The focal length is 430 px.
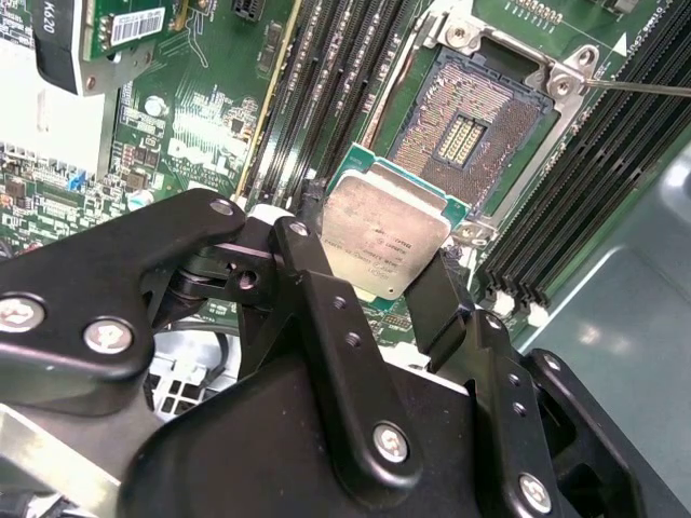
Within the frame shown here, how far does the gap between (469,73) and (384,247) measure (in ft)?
0.25

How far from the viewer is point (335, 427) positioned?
65 millimetres

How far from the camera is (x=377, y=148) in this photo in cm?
18.0

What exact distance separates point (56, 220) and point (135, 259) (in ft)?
0.52

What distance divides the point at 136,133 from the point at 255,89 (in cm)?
5.5

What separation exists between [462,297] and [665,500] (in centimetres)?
6.5

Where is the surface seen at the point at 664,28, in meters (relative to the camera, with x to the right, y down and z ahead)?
(0.118, -0.083, 0.155)

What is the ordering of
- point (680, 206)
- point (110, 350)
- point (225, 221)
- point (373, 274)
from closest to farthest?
point (110, 350), point (225, 221), point (373, 274), point (680, 206)

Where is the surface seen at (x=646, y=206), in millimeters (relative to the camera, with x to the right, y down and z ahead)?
(136, -22, 190)

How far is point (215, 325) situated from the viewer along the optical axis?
229mm

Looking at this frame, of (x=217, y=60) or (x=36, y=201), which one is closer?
(x=217, y=60)

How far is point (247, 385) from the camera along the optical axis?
0.227ft

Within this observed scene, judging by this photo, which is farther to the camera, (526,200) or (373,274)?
(526,200)

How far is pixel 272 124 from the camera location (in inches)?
6.88

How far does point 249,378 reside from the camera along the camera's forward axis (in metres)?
0.07

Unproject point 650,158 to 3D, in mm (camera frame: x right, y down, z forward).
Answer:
(132, -42, 182)

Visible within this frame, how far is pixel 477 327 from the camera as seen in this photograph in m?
0.12

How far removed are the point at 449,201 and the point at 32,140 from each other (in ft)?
0.55

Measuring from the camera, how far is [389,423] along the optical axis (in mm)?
66

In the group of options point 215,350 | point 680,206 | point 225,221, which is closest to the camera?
point 225,221

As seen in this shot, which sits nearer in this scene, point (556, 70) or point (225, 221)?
point (225, 221)

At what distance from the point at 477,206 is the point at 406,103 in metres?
0.06

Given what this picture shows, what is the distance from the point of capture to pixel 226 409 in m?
0.06
